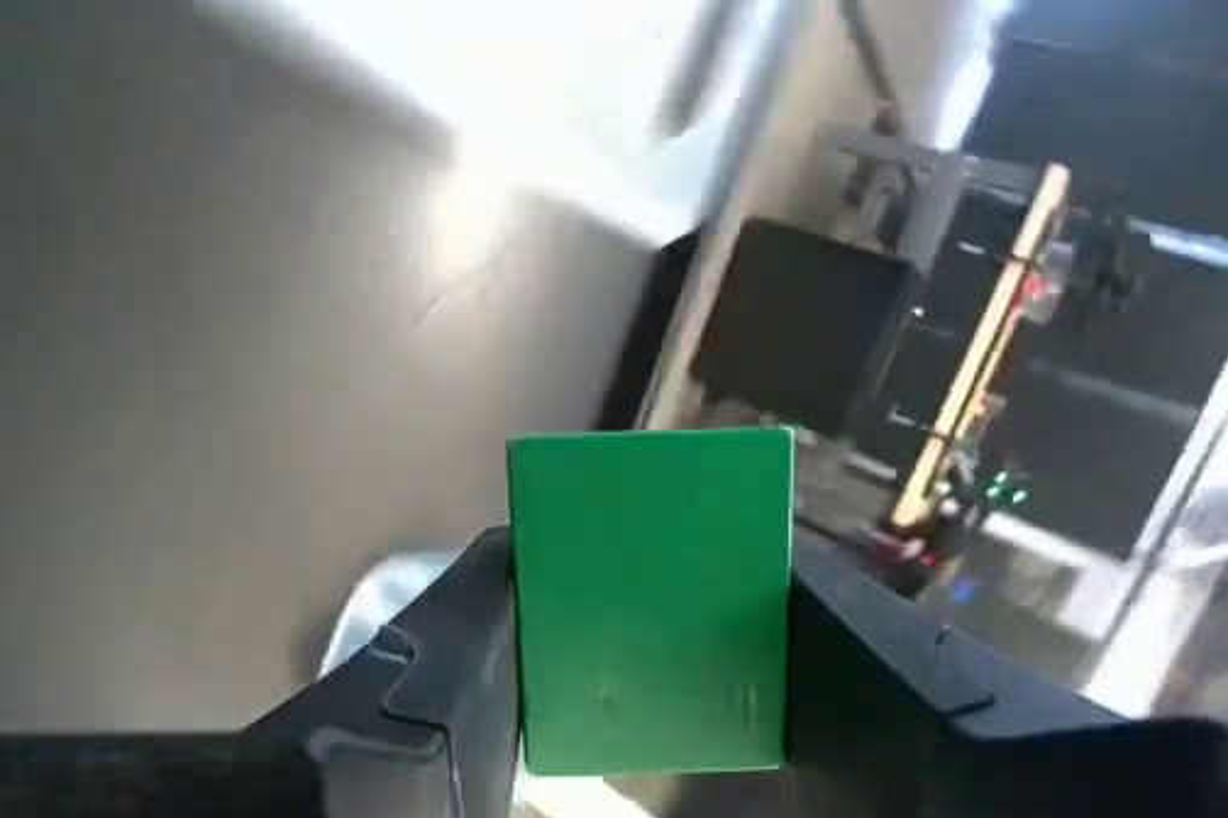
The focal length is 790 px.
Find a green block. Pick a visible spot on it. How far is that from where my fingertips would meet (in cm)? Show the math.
Where the fingertips would meet: at (656, 570), depth: about 10.9 cm
Green block: at (650, 511), depth: about 8.8 cm
Ahead = object depth - fingertip depth = 8.8 - 10.9 = -2.1 cm
Right of the fingertips: about -0.3 cm
Down from the fingertips: about -1.0 cm
Distance = sqrt(ahead^2 + right^2 + down^2) = sqrt((-2.1)^2 + (-0.3)^2 + (-1.0)^2) = 2.3 cm
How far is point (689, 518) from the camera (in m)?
0.09
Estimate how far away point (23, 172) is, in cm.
18.6
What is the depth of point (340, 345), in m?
0.29
